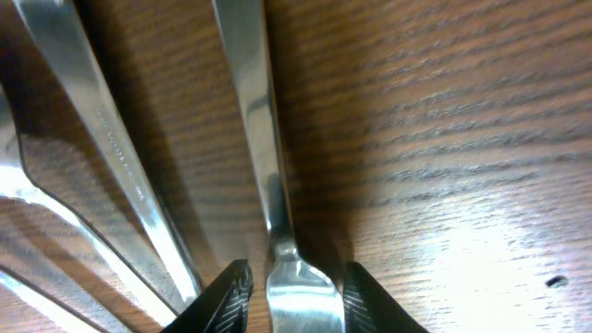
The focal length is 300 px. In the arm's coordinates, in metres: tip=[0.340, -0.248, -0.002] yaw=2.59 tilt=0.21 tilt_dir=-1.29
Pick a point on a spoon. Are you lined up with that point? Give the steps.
Spoon: pixel (305, 302)
Where the gripper would land: (293, 274)
Offset right in the picture ≈ 0.004 m
Offset up in the picture ≈ -0.010 m
Picture right, in the arm's axes = (cos(yaw), sin(yaw)) = (cos(2.59), sin(2.59)) = (-0.852, 0.524)
Picture up, in the arm's axes = (-sin(yaw), cos(yaw)) = (-0.524, -0.852)
Move = offset right × picture right + offset up × picture up = 0.004 × (-0.852, 0.524) + (-0.010) × (-0.524, -0.852) = (0.002, 0.011) m
New position = tip + move = (0.340, -0.248) + (0.002, 0.011) = (0.342, -0.237) m
Distance to move = √(0.002² + 0.011²) = 0.011 m
Lined up (within 0.02 m)? 0.011 < 0.02, so yes
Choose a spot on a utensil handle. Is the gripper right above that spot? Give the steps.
Utensil handle: pixel (239, 13)
Where the gripper would land: (293, 274)
Offset right in the picture ≈ -0.016 m
Offset up in the picture ≈ 0.077 m
Picture right, in the arm's axes = (cos(yaw), sin(yaw)) = (cos(2.59), sin(2.59)) = (-0.852, 0.524)
Picture up, in the arm's axes = (-sin(yaw), cos(yaw)) = (-0.524, -0.852)
Move = offset right × picture right + offset up × picture up = -0.016 × (-0.852, 0.524) + 0.077 × (-0.524, -0.852) = (-0.027, -0.074) m
New position = tip + move = (0.340, -0.248) + (-0.027, -0.074) = (0.313, -0.322) m
Distance to move = √((-0.027)² + (-0.074)²) = 0.079 m
Lined up (within 0.02 m)? 0.079 ≥ 0.02, so no
